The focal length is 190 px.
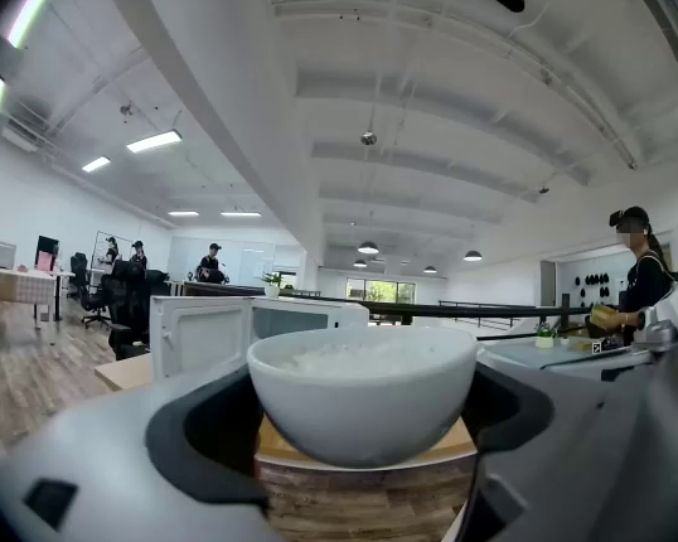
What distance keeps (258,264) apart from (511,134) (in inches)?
244.73

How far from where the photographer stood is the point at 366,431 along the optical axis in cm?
7.0

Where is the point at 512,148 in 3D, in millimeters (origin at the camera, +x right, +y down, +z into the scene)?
(2980, -2207, 2195)

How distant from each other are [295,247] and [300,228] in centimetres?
184.9

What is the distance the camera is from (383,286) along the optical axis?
630.8 centimetres

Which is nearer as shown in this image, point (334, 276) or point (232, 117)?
point (232, 117)

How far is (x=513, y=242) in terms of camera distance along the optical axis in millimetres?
4108

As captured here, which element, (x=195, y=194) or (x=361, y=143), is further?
(x=195, y=194)

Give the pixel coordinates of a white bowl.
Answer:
(363,396)

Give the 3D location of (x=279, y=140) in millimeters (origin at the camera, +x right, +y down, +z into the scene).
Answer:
(-775, -1616, 2080)

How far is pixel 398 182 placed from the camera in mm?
3930

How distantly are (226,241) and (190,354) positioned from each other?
19.068 ft

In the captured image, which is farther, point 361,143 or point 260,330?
point 361,143

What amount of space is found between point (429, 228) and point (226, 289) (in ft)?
18.587

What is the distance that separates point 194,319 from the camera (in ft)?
1.308

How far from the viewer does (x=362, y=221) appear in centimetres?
563.8

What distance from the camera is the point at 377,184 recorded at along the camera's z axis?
4.172 metres

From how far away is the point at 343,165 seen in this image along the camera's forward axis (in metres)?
3.679
